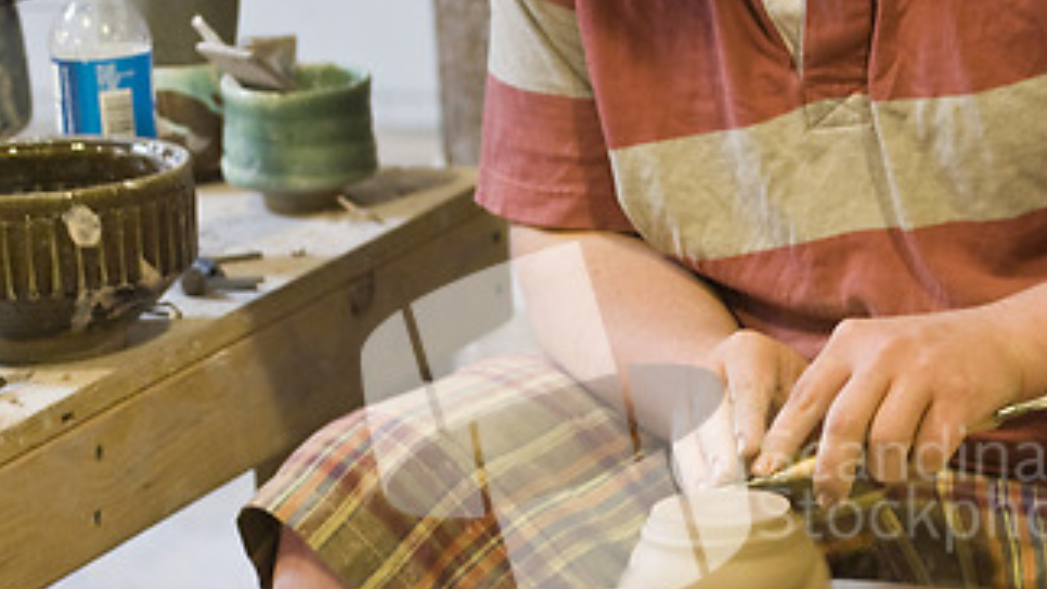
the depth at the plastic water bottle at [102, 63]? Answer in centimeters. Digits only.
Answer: 215.9
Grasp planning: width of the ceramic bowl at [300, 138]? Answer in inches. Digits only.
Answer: 3.7
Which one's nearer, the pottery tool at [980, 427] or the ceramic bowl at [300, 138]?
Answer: pottery tool
